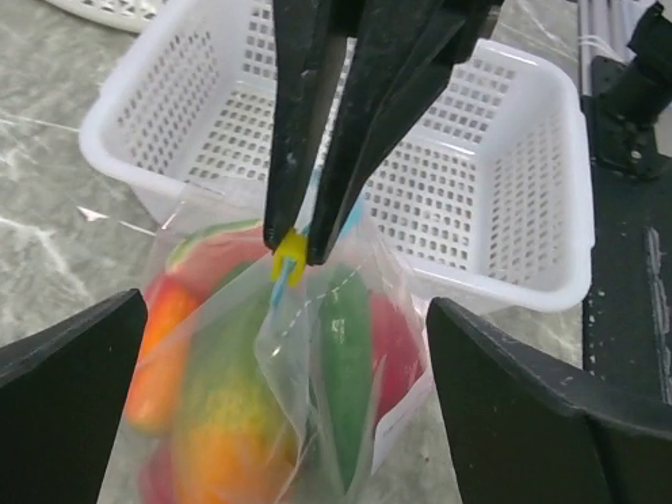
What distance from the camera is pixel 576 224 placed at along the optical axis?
377mm

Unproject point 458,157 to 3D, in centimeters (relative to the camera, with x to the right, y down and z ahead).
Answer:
(12.2, -9.4, 53.7)

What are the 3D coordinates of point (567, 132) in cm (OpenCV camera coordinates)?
(18.6, -9.7, 43.6)

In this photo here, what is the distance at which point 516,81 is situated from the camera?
1.601 ft

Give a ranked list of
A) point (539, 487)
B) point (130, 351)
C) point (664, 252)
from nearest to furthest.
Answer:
1. point (539, 487)
2. point (130, 351)
3. point (664, 252)

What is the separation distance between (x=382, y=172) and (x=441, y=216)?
0.223 feet

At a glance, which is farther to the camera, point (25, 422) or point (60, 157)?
point (60, 157)

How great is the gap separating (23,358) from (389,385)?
0.593 feet

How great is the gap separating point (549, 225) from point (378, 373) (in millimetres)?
228

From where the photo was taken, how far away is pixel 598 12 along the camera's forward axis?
30.35 inches

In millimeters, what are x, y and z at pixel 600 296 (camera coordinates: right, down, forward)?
(235, 39, 484)

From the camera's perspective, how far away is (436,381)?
14.6cm

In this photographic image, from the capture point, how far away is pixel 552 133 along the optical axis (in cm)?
45.6

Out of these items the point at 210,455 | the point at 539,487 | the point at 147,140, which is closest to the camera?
the point at 539,487

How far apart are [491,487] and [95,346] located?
8.7 cm

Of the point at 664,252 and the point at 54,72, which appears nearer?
the point at 54,72

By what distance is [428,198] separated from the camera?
49.8 centimetres

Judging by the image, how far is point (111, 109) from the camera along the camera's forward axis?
1.133 feet

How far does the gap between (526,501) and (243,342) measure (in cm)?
15.0

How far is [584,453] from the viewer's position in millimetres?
69

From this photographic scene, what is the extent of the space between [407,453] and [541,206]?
0.705 feet

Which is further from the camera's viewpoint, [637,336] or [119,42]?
[119,42]

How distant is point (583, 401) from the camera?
0.082 metres
